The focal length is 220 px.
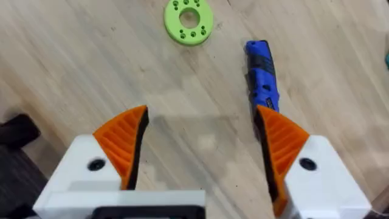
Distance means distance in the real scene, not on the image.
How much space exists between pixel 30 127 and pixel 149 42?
238 mm

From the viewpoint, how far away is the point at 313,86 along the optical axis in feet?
1.49

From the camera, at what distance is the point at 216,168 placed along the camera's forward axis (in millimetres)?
422

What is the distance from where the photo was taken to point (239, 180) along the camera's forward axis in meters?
0.43

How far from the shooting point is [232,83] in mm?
424

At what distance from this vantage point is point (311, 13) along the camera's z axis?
1.469ft

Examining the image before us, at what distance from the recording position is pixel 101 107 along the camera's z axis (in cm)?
38.5

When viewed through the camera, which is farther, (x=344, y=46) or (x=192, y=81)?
(x=344, y=46)

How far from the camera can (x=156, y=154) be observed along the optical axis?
1.321ft

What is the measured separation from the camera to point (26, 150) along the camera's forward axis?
0.37 m

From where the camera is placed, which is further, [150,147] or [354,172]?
[354,172]

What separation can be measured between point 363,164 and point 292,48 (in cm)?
29.7

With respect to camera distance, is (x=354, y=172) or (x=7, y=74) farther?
(x=354, y=172)

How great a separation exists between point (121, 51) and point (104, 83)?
62 millimetres

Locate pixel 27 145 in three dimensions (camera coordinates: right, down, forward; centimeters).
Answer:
(-28.0, 6.4, 36.7)

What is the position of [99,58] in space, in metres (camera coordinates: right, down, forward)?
(-0.167, -0.083, 0.382)

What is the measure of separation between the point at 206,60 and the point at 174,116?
12.0 centimetres
